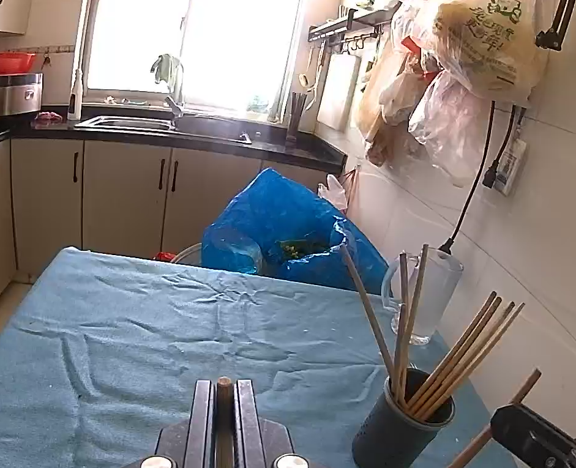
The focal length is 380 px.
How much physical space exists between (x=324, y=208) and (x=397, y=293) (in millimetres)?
348

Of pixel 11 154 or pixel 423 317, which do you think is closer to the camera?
pixel 423 317

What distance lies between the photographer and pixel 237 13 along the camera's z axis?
182.3 centimetres

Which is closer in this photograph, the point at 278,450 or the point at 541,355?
the point at 278,450

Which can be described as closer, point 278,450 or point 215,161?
point 278,450

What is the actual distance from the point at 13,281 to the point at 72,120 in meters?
0.852

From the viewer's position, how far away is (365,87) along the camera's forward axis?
4.299ft

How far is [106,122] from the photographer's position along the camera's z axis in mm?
1556

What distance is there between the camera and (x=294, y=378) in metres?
0.454

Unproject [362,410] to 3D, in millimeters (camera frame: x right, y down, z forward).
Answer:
(100, 216, 431)

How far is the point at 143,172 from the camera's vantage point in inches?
57.08

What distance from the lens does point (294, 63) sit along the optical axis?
1.907m

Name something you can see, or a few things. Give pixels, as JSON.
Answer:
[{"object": "bright window", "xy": [204, 8]}]

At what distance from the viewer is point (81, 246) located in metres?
1.520

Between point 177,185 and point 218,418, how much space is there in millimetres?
1485

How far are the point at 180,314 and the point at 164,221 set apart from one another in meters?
1.118

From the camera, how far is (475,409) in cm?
48.4

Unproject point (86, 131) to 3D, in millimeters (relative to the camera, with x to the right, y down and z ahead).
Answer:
(-791, -446, 1334)
